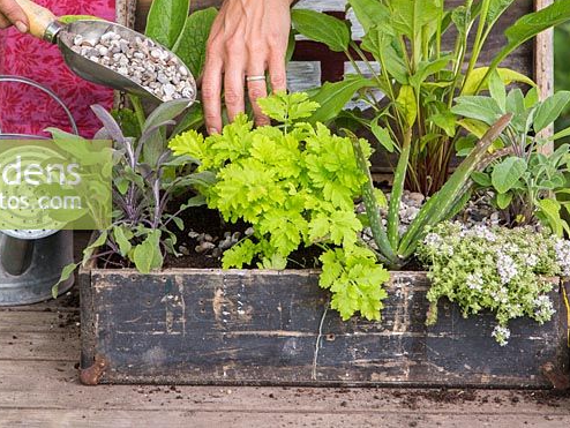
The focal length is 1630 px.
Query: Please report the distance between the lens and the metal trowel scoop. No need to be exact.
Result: 1.6 meters
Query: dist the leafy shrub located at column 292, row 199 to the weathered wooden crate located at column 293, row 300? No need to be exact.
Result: 0.1 meters
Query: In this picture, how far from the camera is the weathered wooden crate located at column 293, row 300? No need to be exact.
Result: 1.4 meters
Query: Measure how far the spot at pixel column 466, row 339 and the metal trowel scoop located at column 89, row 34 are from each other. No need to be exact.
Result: 0.5 meters
